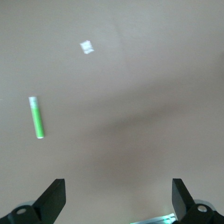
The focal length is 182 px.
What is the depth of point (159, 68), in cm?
51.5
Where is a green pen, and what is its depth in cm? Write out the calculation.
Location: (37, 117)
Edges: (32, 96), (40, 138)
Apparent span = √((40 - 32)² + (138 - 96)²) = 43 px
Actual span ≈ 13.1 cm
Depth = focal length · actual span / apparent span = 182 · 13.1 / 43 = 55.4 cm
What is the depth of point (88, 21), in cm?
47.6
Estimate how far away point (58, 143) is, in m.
0.574
